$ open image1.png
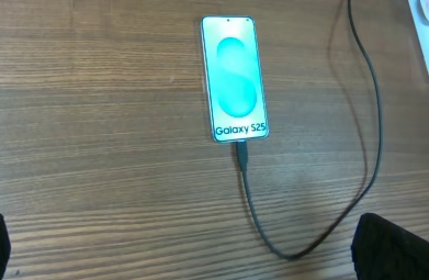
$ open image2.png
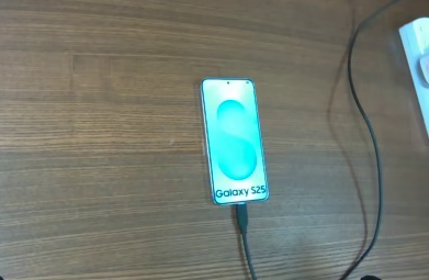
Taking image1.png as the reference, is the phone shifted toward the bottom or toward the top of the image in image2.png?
toward the bottom
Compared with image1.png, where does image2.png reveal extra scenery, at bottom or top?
top
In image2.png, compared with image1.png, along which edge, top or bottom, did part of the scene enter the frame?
top
